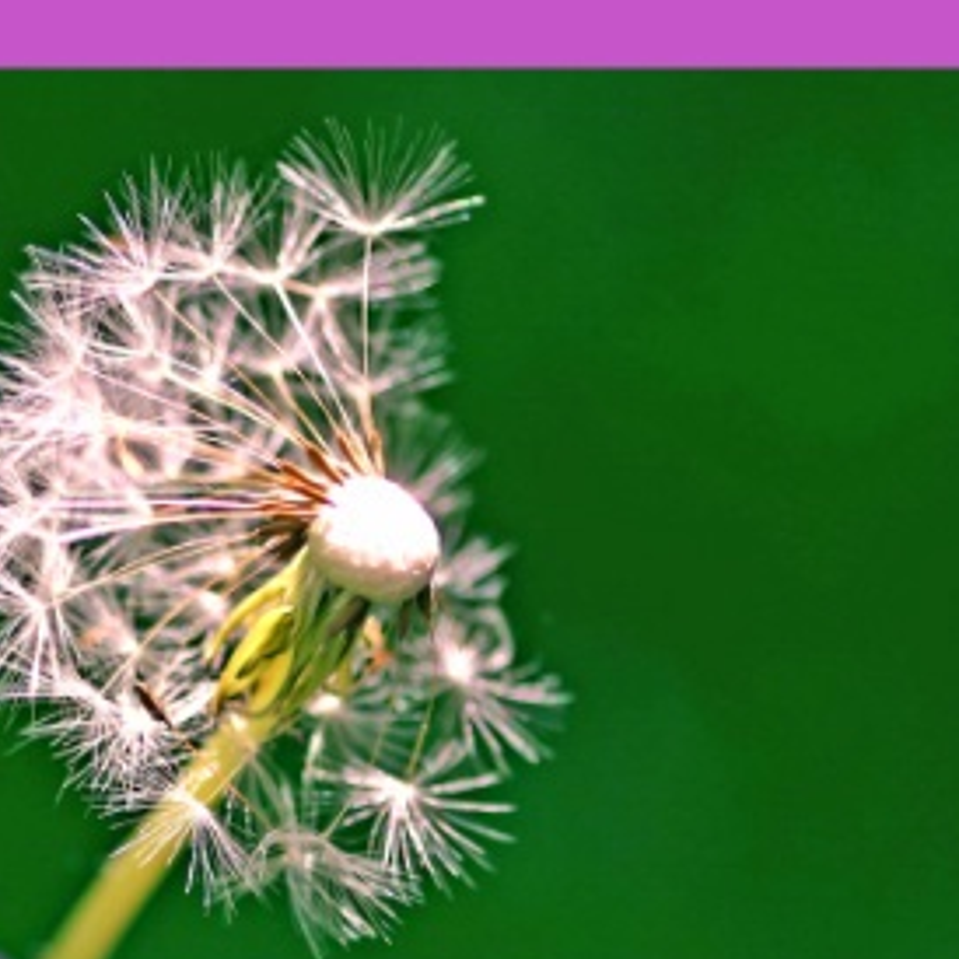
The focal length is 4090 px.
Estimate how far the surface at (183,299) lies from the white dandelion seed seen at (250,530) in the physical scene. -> approximately 1.6 centimetres
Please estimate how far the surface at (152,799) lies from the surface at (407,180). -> approximately 4.3 centimetres
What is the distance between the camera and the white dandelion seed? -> approximately 22.7 centimetres
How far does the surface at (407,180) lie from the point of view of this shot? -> approximately 23.5 centimetres
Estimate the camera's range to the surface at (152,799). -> approximately 21.8 centimetres
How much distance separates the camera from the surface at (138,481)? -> approximately 22.9 centimetres
